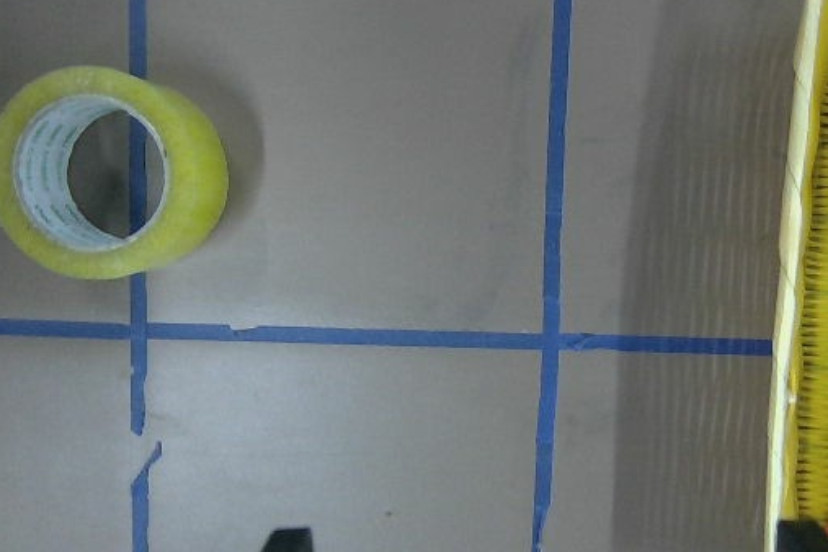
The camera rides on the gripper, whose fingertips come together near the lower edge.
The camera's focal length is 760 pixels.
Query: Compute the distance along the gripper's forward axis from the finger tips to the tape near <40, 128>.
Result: Approx. 0.243 meters.
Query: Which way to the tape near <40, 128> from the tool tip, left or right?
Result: I'd say left.
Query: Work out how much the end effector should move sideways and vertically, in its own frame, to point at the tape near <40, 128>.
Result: Move the gripper 0.245 meters left and 0.106 meters up.
